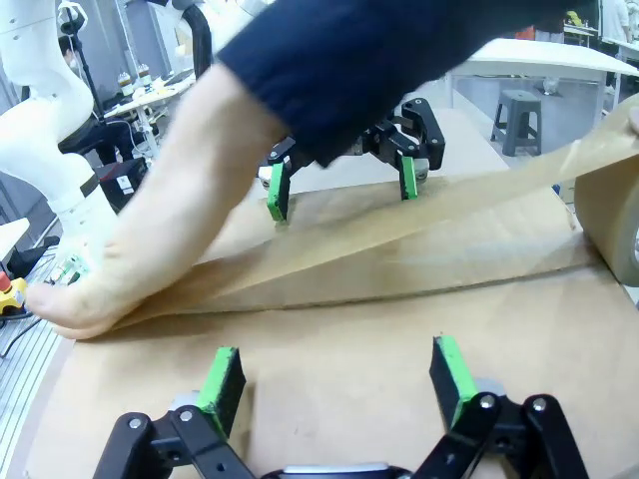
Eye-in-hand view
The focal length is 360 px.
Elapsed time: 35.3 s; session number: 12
<question>How far back from the lens is the surface at (x=95, y=217)? Measure in inches.</question>
<answer>roughly 23.4 inches</answer>
<question>Of the two, the surface at (x=324, y=367) and the surface at (x=493, y=65), which is closest to the camera?</question>
<answer>the surface at (x=324, y=367)</answer>
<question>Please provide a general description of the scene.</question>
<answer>A person is stretching a strip of brown tape from a roll across a flat, tan surface. Black grippers with green pads are visible in the foreground and on the far side of the surface. White robotic equipment, tables and a stool appear in the background.</answer>
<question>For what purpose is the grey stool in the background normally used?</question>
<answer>Sitting on.</answer>
<question>Is the surface at (x=104, y=390) nearer to the camera than the surface at (x=602, y=79), or the other way round?</question>
<answer>the surface at (x=104, y=390)</answer>
<question>The roll located at (x=611, y=206) — depth? Measure in inches.</question>
<answer>roughly 5.8 inches</answer>
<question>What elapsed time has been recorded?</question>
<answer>The recorded elapsed time is 35.3 seconds.</answer>
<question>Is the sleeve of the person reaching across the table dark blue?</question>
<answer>Yes, it is.</answer>
